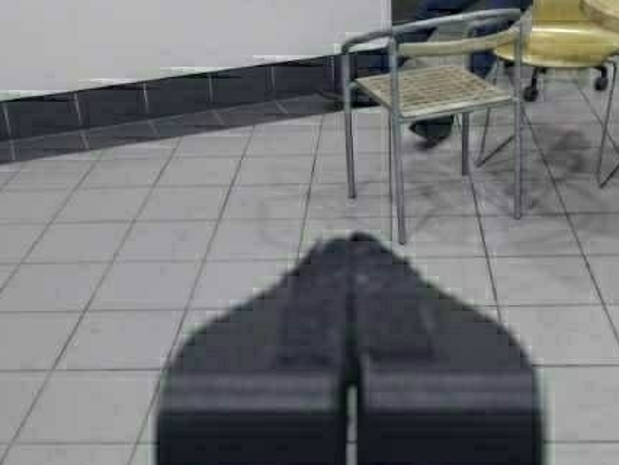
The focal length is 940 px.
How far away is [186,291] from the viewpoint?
8.465 ft

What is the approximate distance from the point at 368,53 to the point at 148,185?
1.186 meters

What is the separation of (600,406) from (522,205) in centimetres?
100.2

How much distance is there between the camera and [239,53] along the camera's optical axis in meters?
3.763

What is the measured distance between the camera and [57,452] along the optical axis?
2.030 metres

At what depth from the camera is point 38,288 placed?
8.737 feet

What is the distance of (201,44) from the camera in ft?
12.160

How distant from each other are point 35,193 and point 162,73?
0.769 metres

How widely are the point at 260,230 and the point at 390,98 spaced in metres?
0.599

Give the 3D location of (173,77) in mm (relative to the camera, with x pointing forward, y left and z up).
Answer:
(3731, 533, 610)

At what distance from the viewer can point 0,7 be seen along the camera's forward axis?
3453mm

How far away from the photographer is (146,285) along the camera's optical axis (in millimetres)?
2624

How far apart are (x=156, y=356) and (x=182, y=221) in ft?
2.427

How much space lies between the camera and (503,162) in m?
3.218

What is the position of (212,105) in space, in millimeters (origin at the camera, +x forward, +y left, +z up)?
(3820, 388, 514)

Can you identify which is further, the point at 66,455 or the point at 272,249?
the point at 272,249

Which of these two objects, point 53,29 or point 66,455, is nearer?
point 66,455

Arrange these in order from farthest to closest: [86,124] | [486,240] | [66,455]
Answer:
[86,124] > [486,240] > [66,455]

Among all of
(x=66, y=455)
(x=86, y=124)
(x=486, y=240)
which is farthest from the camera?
(x=86, y=124)

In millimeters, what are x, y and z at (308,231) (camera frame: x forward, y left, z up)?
(2837, 2, 2)

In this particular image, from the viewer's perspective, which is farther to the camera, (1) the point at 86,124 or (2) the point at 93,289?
(1) the point at 86,124

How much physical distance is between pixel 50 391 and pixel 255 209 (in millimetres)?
985

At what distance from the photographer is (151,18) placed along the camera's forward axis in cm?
361.2
